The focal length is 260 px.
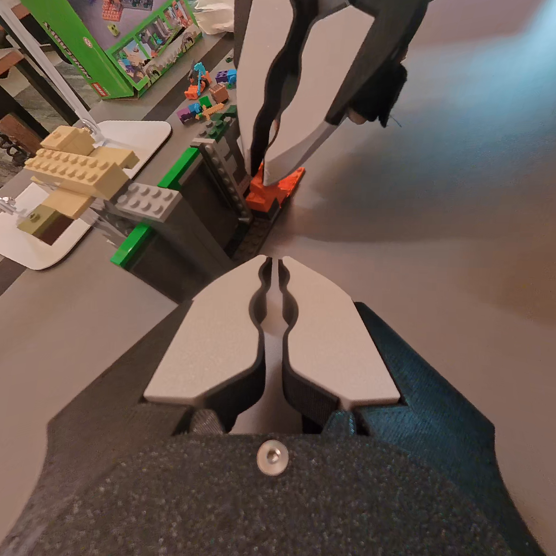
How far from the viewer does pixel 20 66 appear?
1290mm

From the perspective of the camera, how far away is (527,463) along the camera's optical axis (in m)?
0.109

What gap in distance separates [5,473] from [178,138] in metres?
0.329

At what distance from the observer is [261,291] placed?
9.9 cm

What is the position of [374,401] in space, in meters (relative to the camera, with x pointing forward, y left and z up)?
(0.063, -0.023, -0.030)

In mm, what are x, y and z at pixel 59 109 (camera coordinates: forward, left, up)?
(1449, 1217, 935)

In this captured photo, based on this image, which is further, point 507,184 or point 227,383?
point 507,184

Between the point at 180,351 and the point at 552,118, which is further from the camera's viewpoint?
the point at 552,118

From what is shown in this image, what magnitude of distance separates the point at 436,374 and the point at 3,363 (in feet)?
0.985

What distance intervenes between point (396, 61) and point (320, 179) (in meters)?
0.101

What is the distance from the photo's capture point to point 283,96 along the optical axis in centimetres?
15.9

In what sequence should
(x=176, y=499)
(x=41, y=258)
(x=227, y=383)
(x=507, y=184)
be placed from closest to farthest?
(x=176, y=499) → (x=227, y=383) → (x=507, y=184) → (x=41, y=258)

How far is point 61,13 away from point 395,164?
17.71 inches

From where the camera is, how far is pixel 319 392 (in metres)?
0.066

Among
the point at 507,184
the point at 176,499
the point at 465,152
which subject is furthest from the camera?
the point at 465,152

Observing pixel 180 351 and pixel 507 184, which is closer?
pixel 180 351

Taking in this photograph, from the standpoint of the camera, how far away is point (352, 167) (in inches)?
8.56

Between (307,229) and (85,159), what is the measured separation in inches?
5.45

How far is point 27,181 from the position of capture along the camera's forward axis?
1.165 feet

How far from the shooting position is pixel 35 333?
0.216 meters

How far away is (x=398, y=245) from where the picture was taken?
173 millimetres

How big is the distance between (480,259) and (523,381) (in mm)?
68

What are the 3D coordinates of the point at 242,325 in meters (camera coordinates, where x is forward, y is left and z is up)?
(0.084, 0.011, -0.015)
